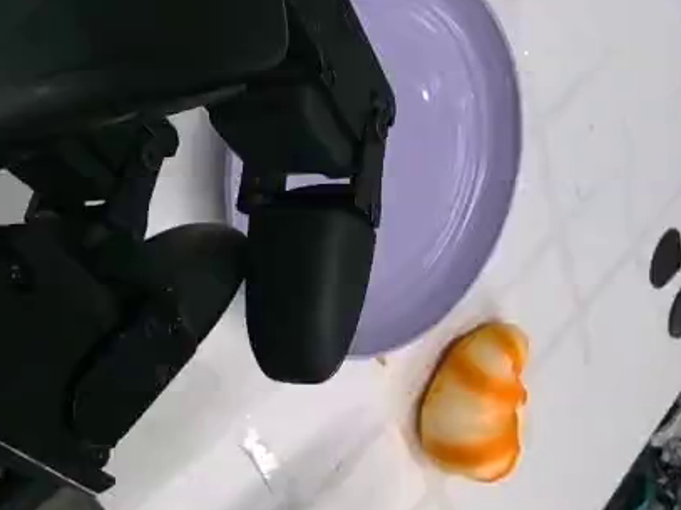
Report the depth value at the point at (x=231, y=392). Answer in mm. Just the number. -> 324
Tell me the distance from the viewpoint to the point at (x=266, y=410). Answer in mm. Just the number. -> 343
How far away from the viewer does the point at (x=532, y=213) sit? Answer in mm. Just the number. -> 460
